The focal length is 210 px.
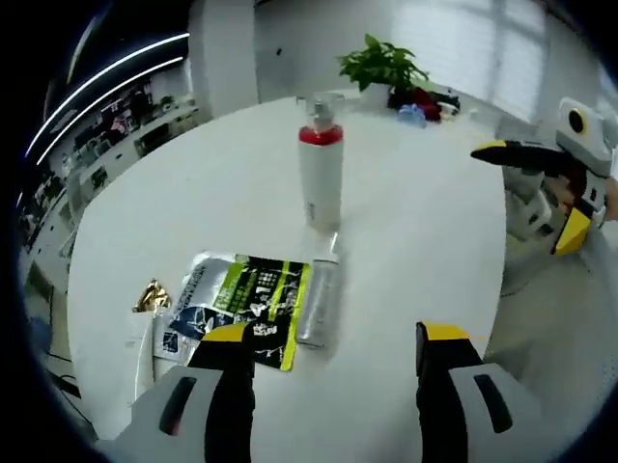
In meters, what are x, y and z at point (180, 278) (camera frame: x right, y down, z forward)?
(-0.194, 0.053, 0.209)

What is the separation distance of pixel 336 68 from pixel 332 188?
257.7cm

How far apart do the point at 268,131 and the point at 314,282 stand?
525 mm

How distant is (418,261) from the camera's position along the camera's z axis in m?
0.232

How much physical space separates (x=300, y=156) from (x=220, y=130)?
622 mm

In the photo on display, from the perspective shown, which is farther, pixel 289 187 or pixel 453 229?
pixel 289 187

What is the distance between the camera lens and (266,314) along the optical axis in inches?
7.27

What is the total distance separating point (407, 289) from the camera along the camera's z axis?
0.208m

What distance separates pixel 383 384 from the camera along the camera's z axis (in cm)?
14.3

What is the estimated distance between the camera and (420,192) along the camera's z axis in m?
0.327

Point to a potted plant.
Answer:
[382,65]

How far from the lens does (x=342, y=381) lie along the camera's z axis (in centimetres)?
14.7

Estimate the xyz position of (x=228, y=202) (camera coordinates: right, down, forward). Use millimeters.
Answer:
(-168, -59, 307)

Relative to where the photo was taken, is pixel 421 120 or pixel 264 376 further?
pixel 421 120

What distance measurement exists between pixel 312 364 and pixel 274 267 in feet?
0.369

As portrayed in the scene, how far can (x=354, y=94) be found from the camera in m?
1.050

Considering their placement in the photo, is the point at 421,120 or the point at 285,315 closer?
the point at 285,315

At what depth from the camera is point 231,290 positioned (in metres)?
0.200
